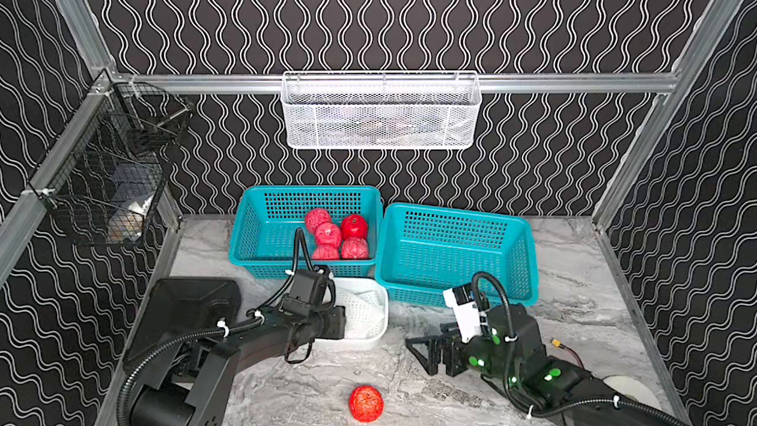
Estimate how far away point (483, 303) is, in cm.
71.7
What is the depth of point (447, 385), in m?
0.932
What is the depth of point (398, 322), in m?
1.034
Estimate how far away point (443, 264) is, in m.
1.134
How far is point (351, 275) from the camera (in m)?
1.072
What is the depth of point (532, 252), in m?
1.023
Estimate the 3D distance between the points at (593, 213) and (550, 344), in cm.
48.0
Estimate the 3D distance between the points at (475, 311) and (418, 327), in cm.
29.9
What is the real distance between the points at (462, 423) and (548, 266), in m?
0.482
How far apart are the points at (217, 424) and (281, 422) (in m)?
0.380
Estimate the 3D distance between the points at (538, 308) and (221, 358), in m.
0.790
